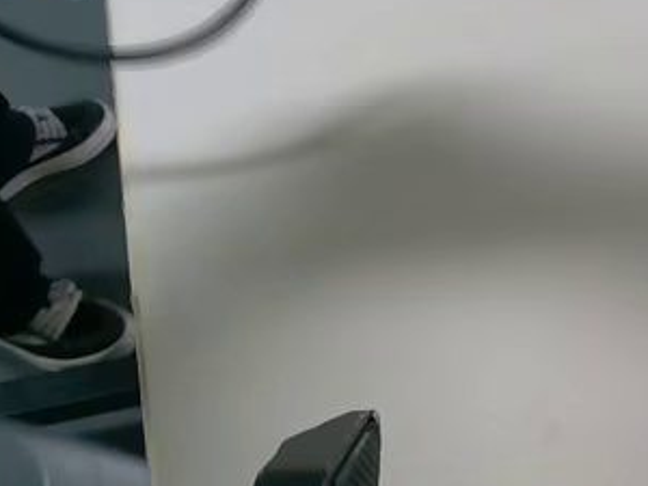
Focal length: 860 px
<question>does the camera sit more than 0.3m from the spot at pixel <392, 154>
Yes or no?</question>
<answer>Yes.</answer>
